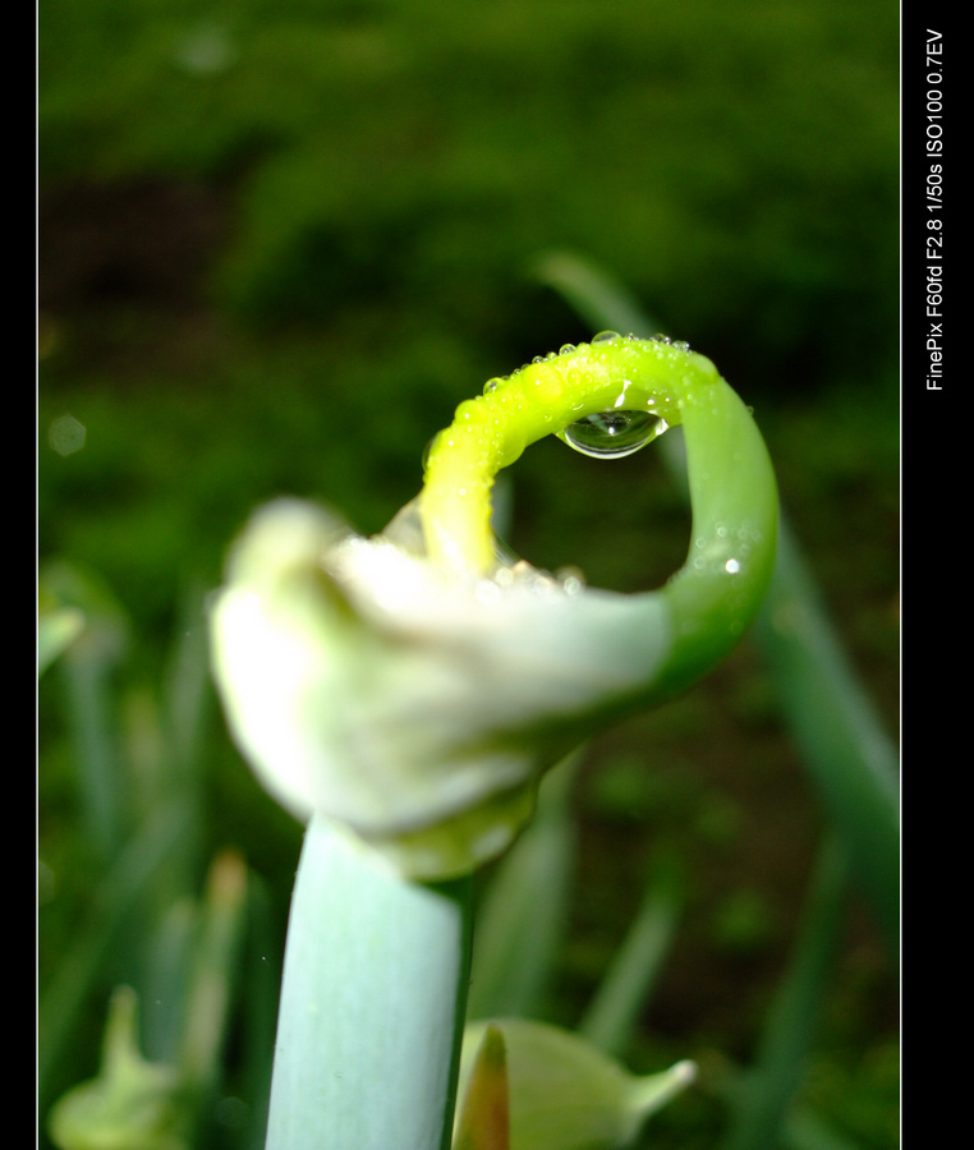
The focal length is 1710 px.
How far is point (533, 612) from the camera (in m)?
0.062
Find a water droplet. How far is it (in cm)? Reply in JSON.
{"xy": [614, 433], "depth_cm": 8.3}
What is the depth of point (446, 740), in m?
0.064
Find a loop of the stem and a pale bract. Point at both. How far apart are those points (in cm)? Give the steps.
Loop of the stem: at (710, 474), depth ≈ 7.0 cm
Pale bract: at (416, 680), depth ≈ 6.3 cm
Offset in the image plane ≈ 1.4 cm
Depth offset = 7.0 - 6.3 = 0.7 cm
Distance = √(offset in the image plane² + depth offset²) = √(1.4² + 0.7²) = 1.6 cm
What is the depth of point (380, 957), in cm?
7.2
